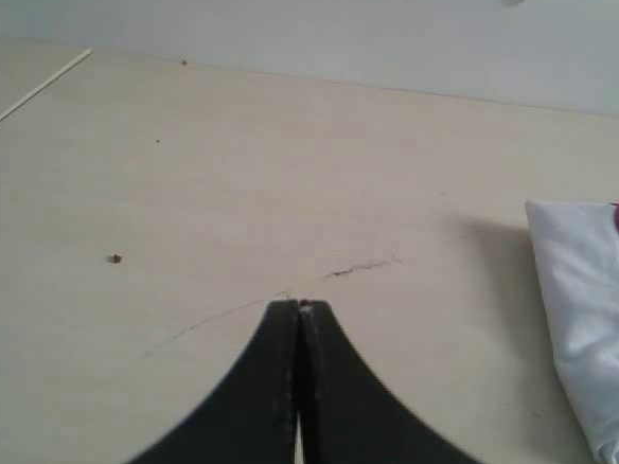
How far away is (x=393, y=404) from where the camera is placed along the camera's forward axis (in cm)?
7.8

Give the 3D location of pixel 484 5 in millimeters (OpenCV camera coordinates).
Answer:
(199, -257, 587)

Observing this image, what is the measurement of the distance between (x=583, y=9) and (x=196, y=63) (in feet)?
1.51

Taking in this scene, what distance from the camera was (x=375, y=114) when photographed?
59.8cm

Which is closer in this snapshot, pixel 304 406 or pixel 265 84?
pixel 304 406

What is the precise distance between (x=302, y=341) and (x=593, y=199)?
18.82 inches

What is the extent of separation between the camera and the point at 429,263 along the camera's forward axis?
0.40m

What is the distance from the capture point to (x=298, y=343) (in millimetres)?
97

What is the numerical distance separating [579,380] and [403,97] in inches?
16.14

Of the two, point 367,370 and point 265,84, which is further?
point 265,84

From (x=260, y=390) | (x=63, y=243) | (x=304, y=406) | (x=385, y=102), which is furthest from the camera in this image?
(x=385, y=102)

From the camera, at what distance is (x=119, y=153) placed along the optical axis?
1.603ft

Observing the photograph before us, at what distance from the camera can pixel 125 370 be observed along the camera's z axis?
0.31 meters

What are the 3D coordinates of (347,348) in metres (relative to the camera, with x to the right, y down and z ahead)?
(0.007, 0.021, 0.095)

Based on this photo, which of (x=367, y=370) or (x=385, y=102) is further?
(x=385, y=102)

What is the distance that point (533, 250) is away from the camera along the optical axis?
0.43 meters

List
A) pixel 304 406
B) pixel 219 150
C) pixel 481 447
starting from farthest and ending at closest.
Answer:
pixel 219 150, pixel 481 447, pixel 304 406

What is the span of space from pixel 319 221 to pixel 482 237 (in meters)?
0.13

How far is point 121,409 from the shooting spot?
0.954ft

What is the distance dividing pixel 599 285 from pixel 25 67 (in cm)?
64.0

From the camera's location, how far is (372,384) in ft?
0.27

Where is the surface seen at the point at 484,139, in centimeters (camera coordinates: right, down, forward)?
(19.2, -10.2, 57.4)

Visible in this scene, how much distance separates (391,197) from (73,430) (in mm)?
305
